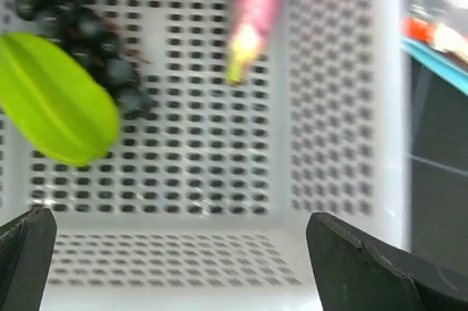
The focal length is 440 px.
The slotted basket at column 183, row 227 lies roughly 159mm from the fingertips.
